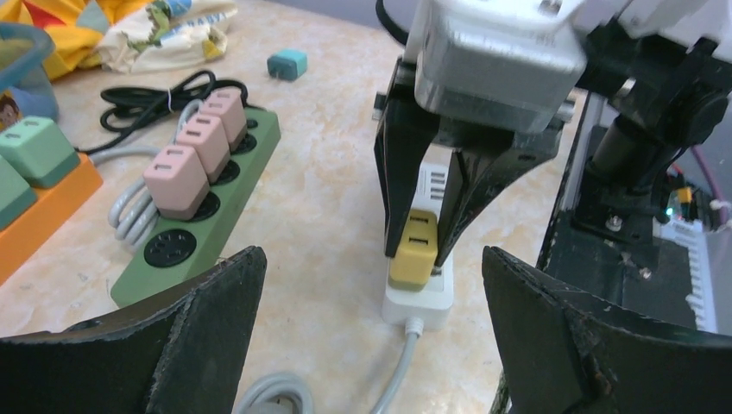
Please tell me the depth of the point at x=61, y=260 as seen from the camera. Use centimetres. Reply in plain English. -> From where the picture was taken, the point at x=61, y=260 is about 29.9 centimetres away.
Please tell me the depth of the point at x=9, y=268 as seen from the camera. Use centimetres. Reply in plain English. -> Along the camera's viewing axis, the point at x=9, y=268 is 28.5 centimetres out.
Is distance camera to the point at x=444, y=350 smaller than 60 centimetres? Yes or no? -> yes
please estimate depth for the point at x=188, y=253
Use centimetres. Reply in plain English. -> The range from the camera to the point at x=188, y=253 is 27.5 centimetres.
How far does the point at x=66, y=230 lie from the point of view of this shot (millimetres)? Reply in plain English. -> In this image, the depth of the point at x=66, y=230 is roughly 320 millimetres.
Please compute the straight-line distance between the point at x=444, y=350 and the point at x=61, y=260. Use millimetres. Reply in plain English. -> The real-world distance between the point at x=444, y=350 and the point at x=61, y=260 is approximately 311 millimetres.
